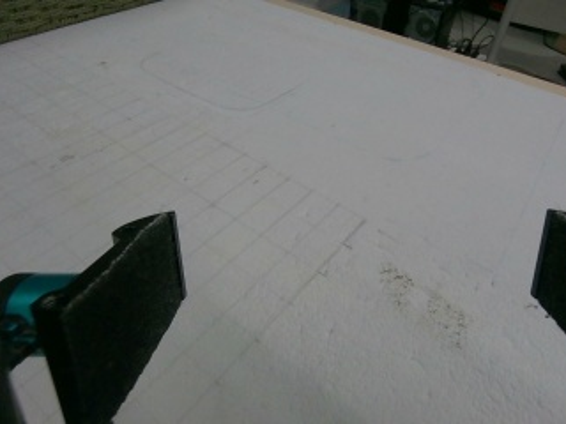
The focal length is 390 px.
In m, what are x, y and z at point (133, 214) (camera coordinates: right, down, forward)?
(-0.085, 0.001, 0.228)

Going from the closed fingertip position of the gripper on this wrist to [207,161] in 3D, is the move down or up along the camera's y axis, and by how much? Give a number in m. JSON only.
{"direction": "up", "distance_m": 0.040}

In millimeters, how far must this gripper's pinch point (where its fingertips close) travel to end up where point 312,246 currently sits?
100

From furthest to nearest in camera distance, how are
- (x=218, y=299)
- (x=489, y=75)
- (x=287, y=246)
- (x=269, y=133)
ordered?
(x=489, y=75) > (x=269, y=133) > (x=287, y=246) > (x=218, y=299)

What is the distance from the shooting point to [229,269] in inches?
7.87

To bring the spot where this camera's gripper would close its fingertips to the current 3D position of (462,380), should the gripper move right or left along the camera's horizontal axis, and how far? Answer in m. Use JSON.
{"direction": "right", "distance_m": 0.058}

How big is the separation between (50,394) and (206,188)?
5.11 inches

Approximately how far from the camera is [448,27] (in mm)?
1611

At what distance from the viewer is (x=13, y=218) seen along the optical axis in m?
0.226

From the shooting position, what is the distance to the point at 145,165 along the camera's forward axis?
0.854 feet

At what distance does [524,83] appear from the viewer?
354 mm

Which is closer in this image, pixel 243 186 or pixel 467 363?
pixel 467 363

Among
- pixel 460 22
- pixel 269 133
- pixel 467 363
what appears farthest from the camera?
pixel 460 22

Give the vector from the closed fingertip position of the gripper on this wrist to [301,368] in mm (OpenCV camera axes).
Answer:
(-11, 60, 52)

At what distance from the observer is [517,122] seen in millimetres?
303

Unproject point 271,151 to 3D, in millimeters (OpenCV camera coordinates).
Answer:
(-8, -43, 272)

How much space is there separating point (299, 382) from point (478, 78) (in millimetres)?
338

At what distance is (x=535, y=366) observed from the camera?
0.526ft

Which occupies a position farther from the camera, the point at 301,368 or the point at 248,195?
the point at 248,195

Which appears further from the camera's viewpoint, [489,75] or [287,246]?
[489,75]

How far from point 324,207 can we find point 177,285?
15.1 centimetres

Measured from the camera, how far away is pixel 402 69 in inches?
14.50

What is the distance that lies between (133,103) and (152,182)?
10.4cm

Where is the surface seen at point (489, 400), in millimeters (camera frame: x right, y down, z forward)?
(85, 78, 151)

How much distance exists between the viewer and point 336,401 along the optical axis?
15.3 centimetres

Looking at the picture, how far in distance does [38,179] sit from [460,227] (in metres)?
0.260

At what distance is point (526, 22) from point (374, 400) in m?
1.864
